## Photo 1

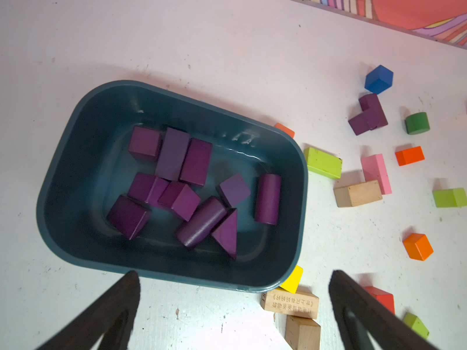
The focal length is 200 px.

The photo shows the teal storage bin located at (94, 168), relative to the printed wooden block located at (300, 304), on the left.
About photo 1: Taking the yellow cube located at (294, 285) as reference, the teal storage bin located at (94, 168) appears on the left side in the photo.
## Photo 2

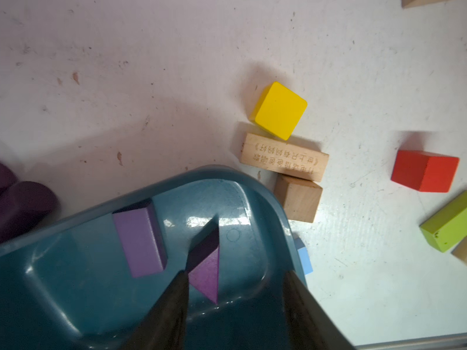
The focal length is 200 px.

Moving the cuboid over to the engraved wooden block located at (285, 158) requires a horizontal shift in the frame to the right.
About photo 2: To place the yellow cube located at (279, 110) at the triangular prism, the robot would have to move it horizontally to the left in the image.
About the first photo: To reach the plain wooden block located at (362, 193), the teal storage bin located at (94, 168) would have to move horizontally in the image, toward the right.
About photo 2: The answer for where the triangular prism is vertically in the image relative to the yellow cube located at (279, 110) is down.
